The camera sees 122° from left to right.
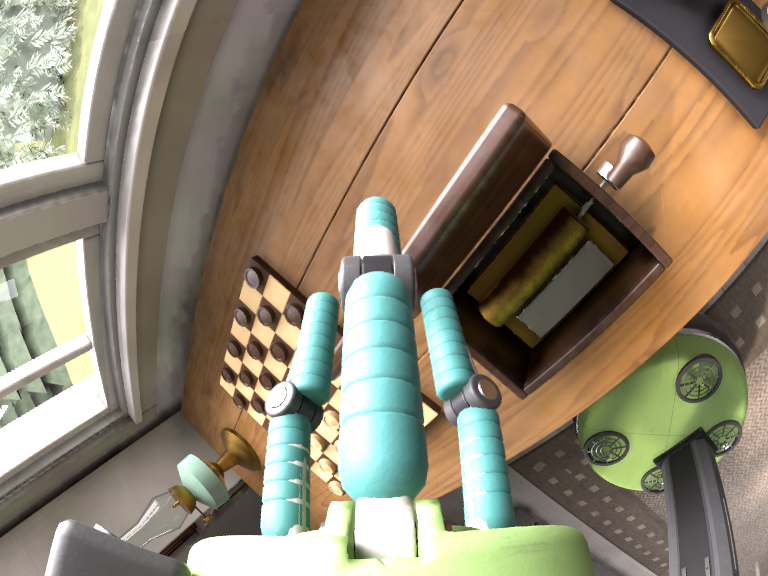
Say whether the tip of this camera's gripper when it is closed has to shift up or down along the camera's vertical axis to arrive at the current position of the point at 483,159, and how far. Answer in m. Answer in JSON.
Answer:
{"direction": "up", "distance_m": 0.047}

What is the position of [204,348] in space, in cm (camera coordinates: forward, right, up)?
(60.6, -33.4, -11.3)

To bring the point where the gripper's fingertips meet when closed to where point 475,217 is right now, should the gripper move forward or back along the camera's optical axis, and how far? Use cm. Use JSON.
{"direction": "forward", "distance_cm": 3.1}

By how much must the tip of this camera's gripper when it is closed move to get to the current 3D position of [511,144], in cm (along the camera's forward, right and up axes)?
(-1.6, 4.7, 5.4)

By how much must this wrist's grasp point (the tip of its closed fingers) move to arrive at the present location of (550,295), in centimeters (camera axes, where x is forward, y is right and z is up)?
(13.4, 13.5, -0.4)

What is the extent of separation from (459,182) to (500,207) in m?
0.091

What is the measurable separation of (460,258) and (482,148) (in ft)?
0.380

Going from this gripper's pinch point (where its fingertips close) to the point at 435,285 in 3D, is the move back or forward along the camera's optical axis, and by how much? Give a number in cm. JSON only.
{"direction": "forward", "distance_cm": 9.5}

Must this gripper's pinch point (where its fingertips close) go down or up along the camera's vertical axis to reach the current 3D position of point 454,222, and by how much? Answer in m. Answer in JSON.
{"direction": "up", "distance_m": 0.028}

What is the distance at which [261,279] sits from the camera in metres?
0.434

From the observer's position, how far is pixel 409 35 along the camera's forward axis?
0.885 feet

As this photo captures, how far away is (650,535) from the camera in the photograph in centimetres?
103.9

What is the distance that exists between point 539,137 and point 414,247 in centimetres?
8.0

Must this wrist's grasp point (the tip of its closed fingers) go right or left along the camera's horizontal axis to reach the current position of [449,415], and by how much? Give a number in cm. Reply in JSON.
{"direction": "right", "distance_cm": 2.4}

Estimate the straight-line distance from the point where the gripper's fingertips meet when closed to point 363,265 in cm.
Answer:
5.7

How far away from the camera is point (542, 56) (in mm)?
229

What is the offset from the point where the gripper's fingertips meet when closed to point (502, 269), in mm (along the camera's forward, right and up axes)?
(150, 98, 17)

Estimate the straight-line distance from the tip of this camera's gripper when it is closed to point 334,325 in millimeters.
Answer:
21

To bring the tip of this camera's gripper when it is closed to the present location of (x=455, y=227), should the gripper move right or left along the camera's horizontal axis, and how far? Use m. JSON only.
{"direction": "right", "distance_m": 0.031}

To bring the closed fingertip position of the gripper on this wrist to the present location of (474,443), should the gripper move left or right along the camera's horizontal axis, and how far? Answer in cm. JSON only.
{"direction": "right", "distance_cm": 2.8}
